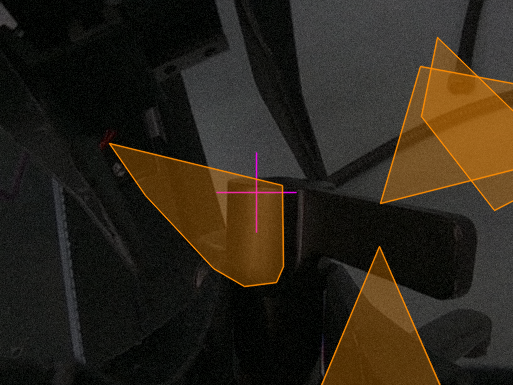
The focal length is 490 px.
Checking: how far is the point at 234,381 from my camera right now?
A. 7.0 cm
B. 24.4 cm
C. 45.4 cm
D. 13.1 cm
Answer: D.
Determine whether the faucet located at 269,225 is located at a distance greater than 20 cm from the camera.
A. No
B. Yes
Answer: A.
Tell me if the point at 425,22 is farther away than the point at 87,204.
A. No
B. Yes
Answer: B.
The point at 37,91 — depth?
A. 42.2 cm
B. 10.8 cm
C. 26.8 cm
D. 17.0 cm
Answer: D.
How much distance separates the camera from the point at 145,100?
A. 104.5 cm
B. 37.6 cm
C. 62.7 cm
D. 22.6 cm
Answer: D.
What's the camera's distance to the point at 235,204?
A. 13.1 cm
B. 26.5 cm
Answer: A.
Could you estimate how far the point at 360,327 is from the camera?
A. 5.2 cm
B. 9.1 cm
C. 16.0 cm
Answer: B.
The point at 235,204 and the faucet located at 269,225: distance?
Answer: 1.2 cm.
